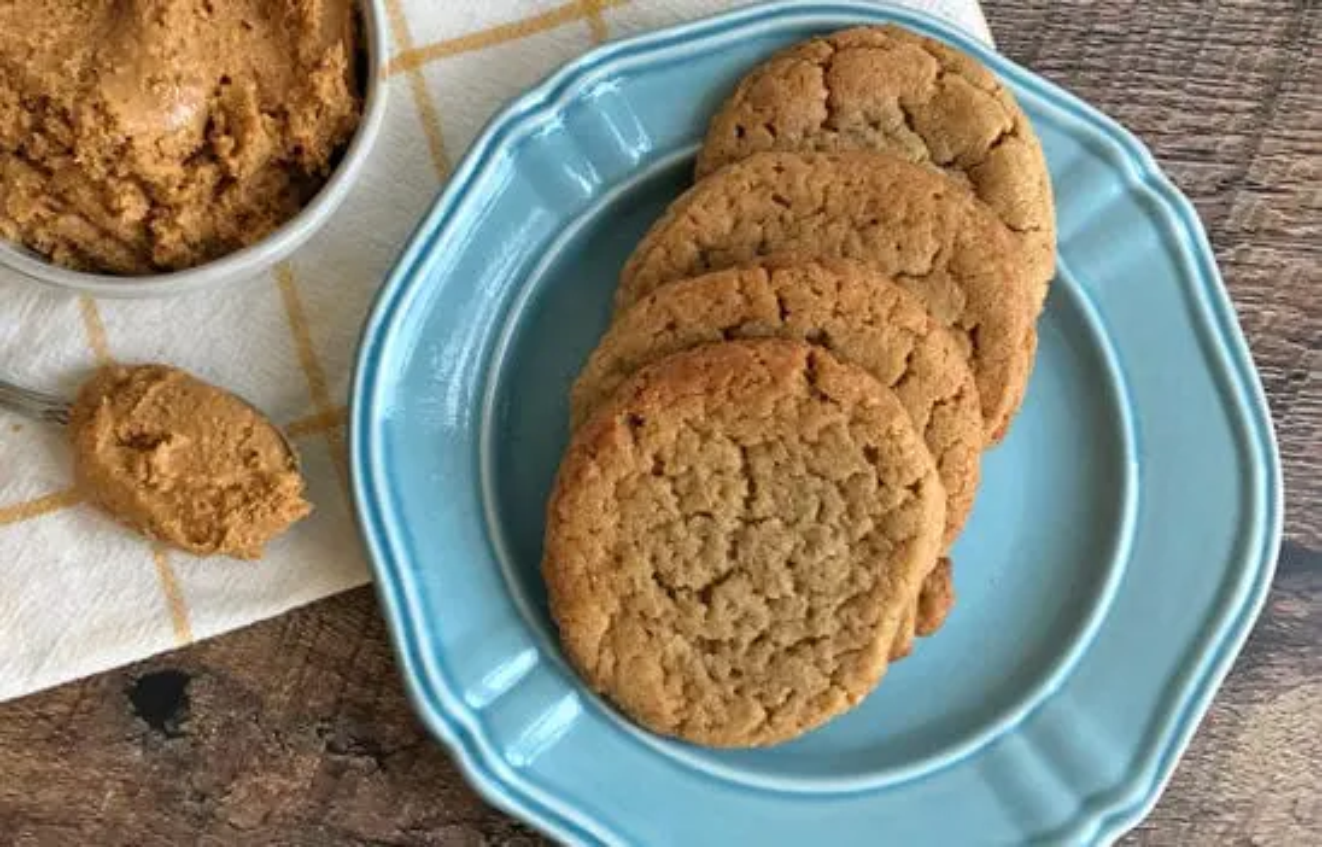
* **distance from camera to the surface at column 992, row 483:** 50 cm
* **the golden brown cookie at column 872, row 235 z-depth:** 47 cm
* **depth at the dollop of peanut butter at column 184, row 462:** 47 cm
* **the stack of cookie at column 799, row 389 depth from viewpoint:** 46 cm
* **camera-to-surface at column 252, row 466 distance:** 48 cm
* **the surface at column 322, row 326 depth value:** 50 cm
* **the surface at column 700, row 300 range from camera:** 46 cm
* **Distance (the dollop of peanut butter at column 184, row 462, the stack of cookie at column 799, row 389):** 13 cm
